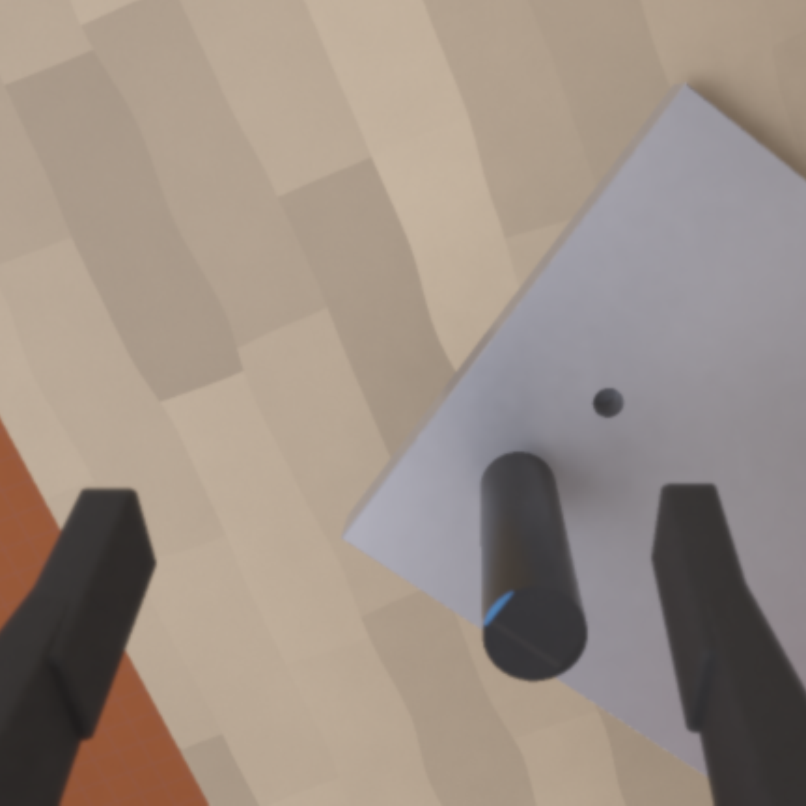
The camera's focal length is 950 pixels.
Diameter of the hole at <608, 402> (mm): 7
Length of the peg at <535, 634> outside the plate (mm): 63
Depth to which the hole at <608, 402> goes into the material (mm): 11
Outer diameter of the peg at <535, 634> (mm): 17
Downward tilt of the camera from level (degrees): 72
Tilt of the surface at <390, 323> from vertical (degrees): 90
